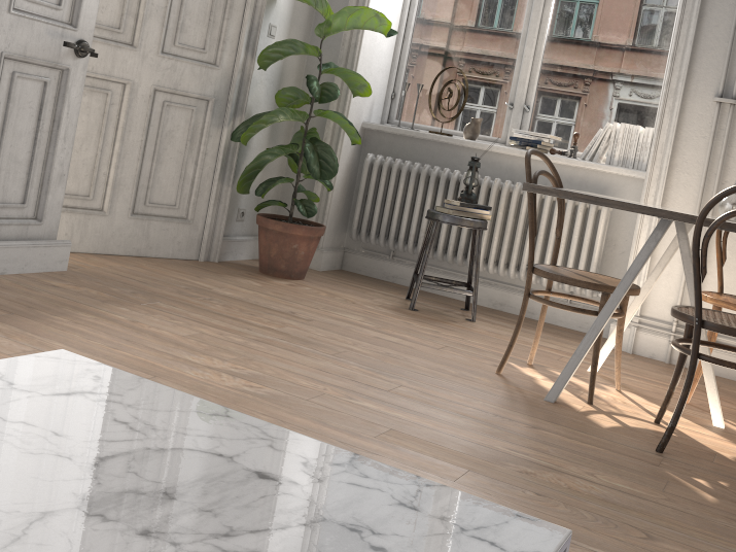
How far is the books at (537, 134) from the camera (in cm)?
536.4
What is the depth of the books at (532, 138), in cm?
535.5
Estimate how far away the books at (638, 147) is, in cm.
512.3
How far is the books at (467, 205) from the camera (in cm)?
493.7
